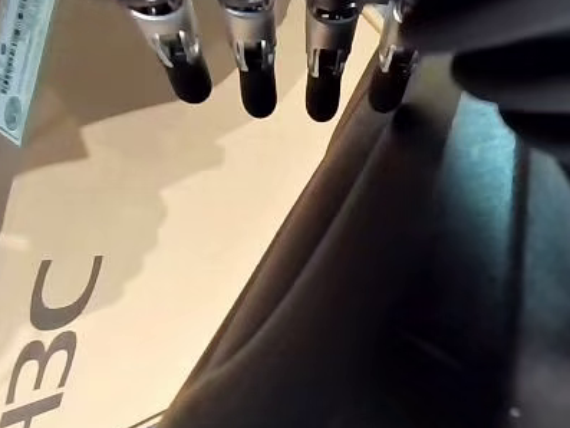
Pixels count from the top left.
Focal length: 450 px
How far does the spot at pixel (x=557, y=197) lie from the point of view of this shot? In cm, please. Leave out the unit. 10.2
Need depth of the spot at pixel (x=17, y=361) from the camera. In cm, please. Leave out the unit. 28.3
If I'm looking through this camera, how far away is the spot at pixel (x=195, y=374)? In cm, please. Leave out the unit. 10.4
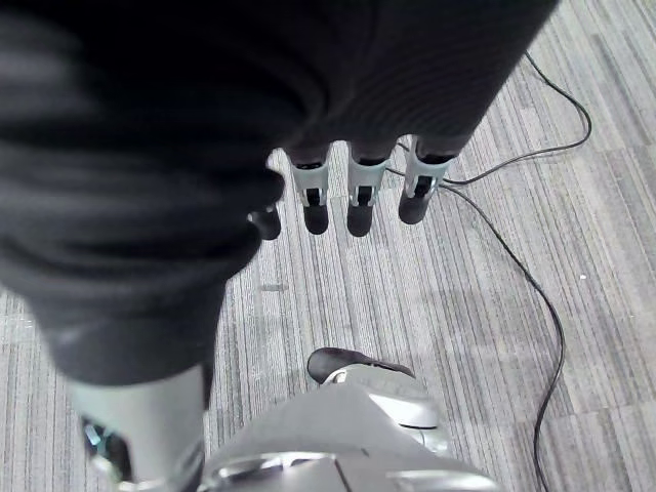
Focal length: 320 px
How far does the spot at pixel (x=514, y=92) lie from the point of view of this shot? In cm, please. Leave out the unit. 65.9
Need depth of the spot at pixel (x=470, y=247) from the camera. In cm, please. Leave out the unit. 59.7
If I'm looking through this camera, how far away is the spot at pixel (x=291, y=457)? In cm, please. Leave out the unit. 13.3
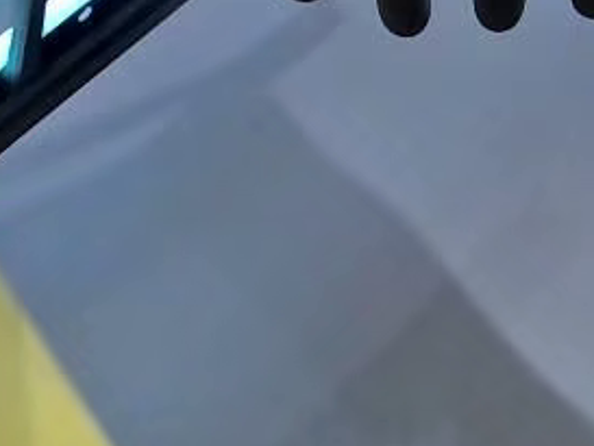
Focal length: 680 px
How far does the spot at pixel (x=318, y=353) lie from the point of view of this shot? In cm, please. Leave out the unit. 61.6
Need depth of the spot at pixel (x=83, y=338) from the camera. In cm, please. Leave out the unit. 67.6
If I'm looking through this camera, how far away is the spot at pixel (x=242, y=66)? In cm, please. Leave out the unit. 72.5
